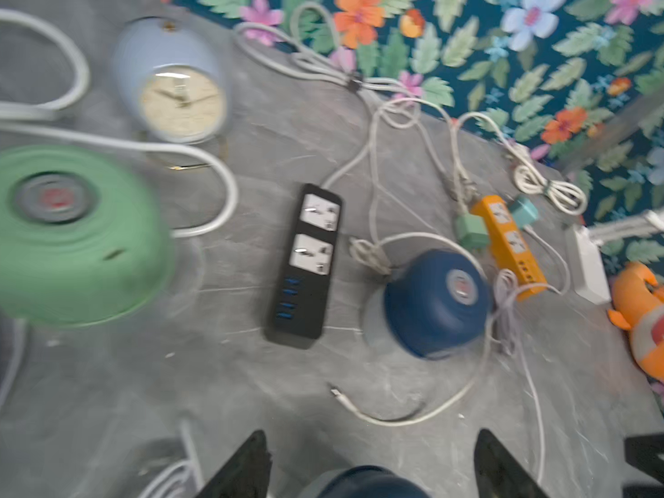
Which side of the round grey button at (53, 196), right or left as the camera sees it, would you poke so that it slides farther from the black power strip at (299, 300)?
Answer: right
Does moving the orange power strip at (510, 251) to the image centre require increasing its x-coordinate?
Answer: no
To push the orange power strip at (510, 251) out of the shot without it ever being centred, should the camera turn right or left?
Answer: left
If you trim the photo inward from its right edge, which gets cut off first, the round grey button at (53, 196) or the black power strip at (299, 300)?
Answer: the black power strip
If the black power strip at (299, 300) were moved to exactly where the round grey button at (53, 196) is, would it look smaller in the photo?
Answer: no
